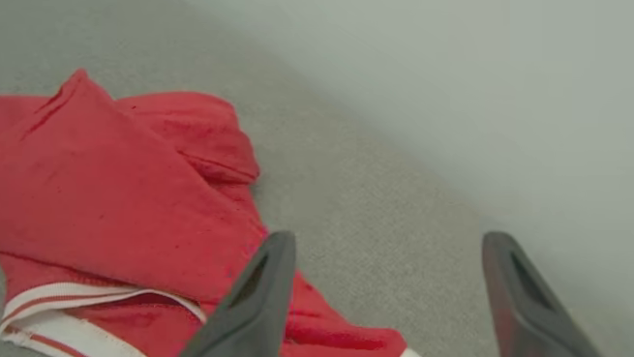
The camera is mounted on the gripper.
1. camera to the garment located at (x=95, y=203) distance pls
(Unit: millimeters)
The camera is 292 mm from the garment located at (x=95, y=203).
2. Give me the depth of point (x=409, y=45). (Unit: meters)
It's about 0.603 m away.
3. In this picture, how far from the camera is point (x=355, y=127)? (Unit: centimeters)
About 49.3 cm.
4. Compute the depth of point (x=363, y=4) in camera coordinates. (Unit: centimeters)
63.2 cm, roughly.
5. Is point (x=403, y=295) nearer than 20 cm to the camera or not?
no
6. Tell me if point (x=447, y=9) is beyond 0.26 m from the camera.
yes
